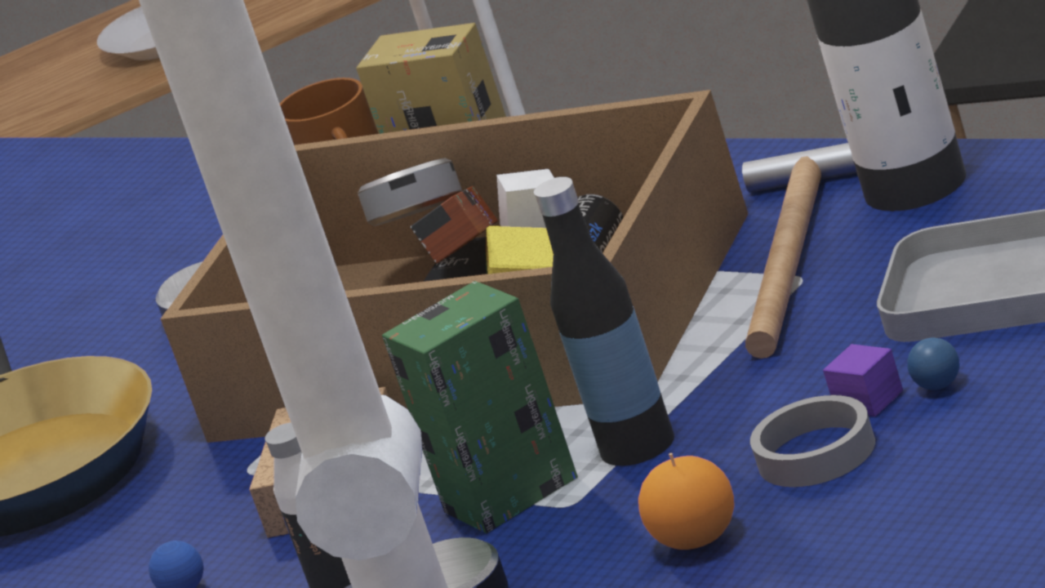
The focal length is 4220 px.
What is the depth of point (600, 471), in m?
3.260
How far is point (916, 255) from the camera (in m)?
3.411
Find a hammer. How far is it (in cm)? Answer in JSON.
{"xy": [788, 230], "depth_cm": 347.8}
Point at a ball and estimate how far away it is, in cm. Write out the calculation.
Position in the image: (175, 566)
Edge pixels: (149, 564), (202, 564)
Size in the image = 202 − 149 = 53 px
Actual size ≈ 4.1 cm
Distance from the camera = focal length × actual size / size in the image = 4220 × 4.1 / 53 = 326.5 cm
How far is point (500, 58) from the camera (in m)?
4.736
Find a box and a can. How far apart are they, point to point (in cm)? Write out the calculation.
Box: pixel (454, 224), depth ≈ 340.7 cm
Can: pixel (409, 191), depth ≈ 356.0 cm
Offset in the image plane ≈ 5.0 cm
Depth offset = 356.0 − 340.7 = 15.3 cm
Straight-line distance = √(offset in the image plane² + depth offset²) = √(5.0² + 15.3²) = 16.1 cm
